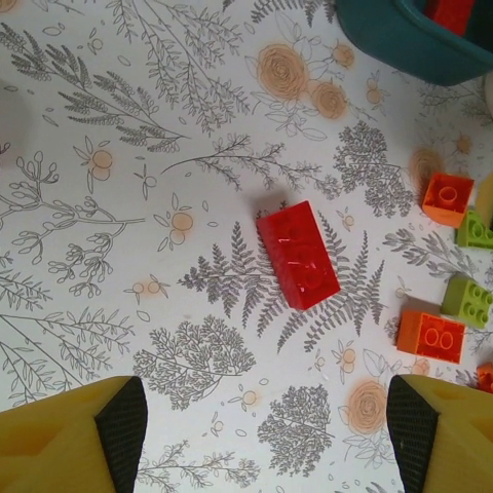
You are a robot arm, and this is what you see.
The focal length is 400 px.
What's the actual width across the red lego located at column 291, row 235 (millimeters)? A rough figure will do.
The red lego located at column 291, row 235: about 35 mm.
In this image, is the orange lego located at column 425, row 334 narrower than 70 mm?
yes
How far into the scene is the red lego located at column 291, row 235, counting from the camera (millimeters)? A rough figure will do.
About 252 mm.
